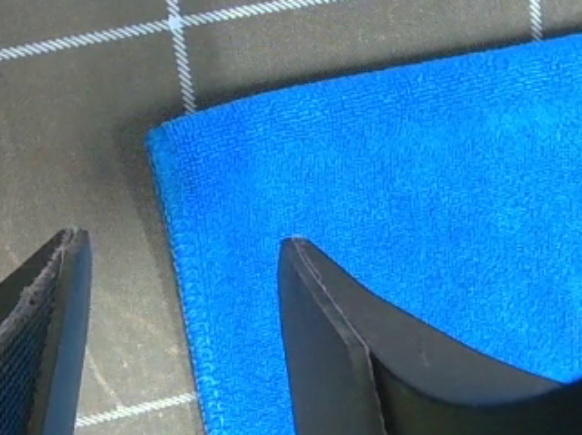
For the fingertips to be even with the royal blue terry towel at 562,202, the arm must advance 1.7 inches.
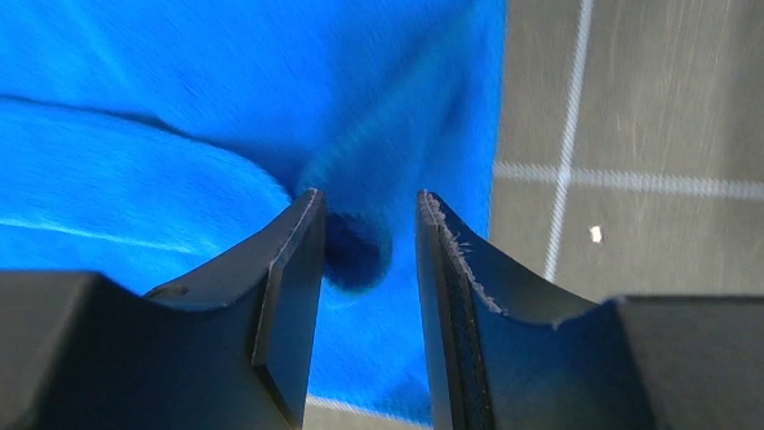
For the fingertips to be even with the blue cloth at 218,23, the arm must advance 2.3 inches.
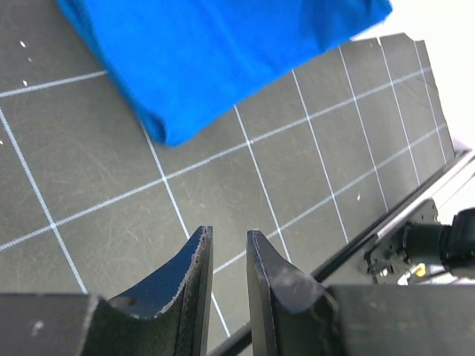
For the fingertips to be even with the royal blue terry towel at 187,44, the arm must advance 9.4 inches.
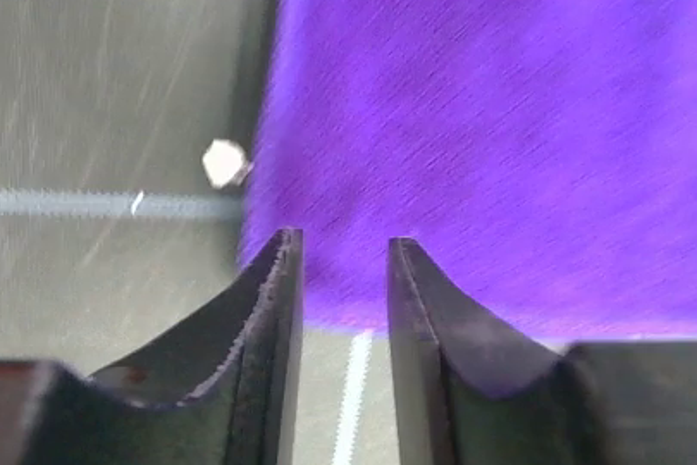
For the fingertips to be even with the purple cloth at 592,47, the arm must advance 2.8 inches.
